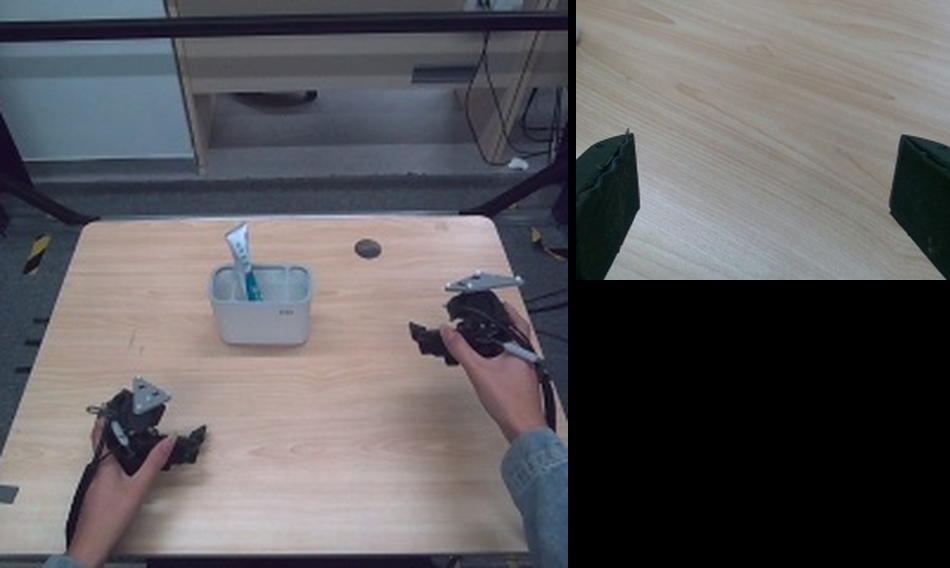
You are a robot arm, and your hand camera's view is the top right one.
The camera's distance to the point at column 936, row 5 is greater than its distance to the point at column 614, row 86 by 0.074 meters.
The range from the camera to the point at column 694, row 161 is 0.210 meters.
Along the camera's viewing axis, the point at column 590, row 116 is 0.218 meters out.
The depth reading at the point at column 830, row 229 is 0.200 meters.
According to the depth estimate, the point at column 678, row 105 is 0.228 meters from the camera.
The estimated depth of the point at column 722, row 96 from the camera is 0.236 meters.
